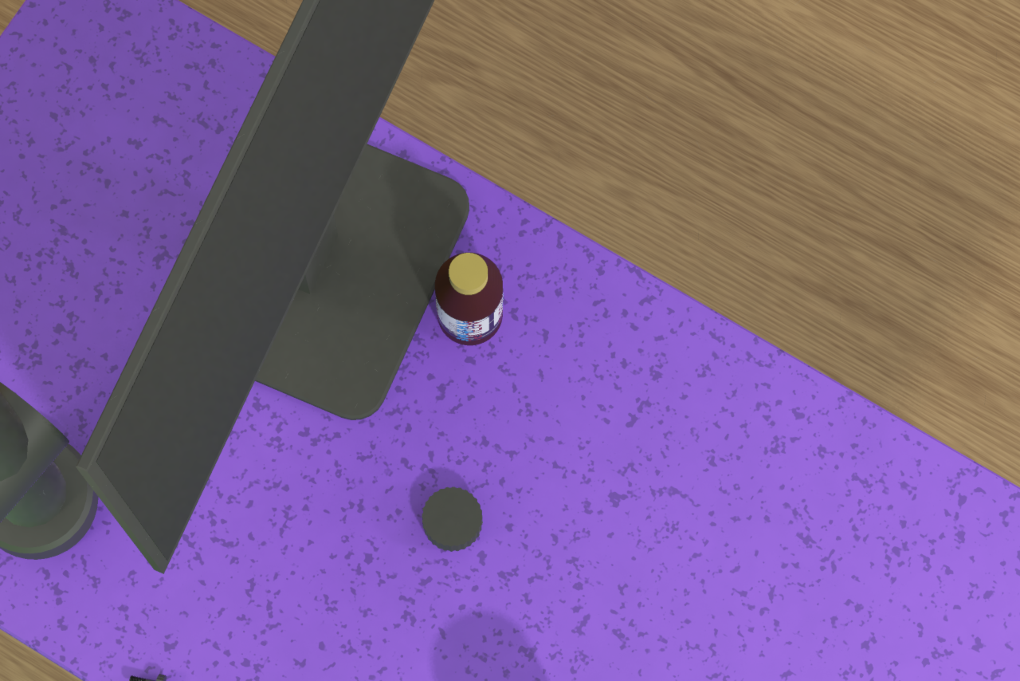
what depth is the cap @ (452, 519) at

Approx. 6.5 ft

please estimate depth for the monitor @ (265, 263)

Approx. 5.8 ft

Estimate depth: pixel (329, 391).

Approx. 6.6 ft

